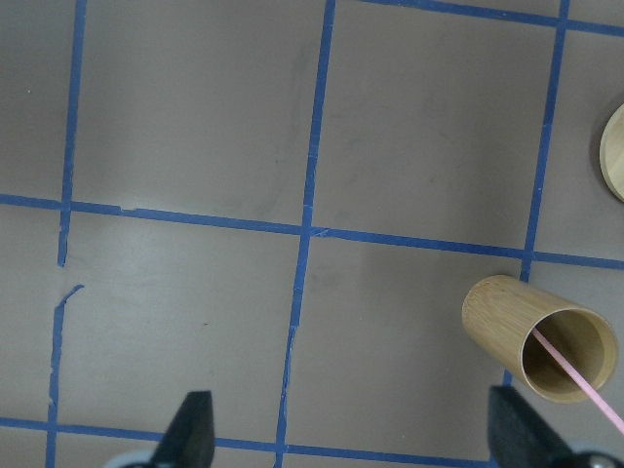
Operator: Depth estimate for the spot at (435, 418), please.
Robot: 50 centimeters.
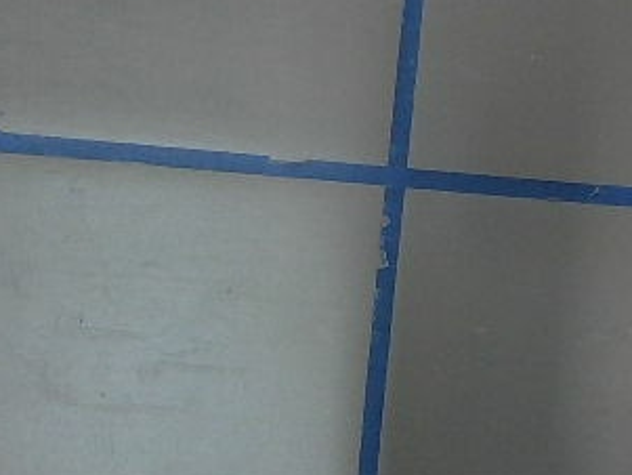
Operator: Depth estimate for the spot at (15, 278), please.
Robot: 50 centimeters.
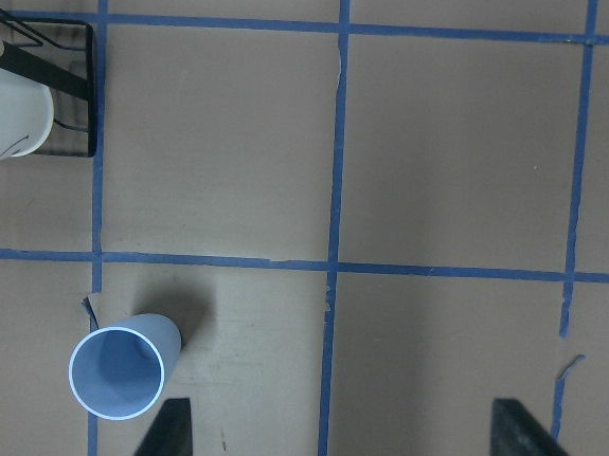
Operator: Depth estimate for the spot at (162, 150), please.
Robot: 50 centimeters.
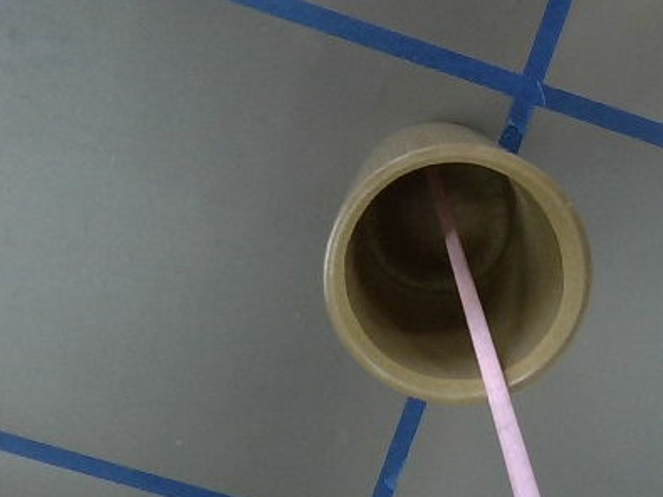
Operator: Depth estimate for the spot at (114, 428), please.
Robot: 40 centimeters.
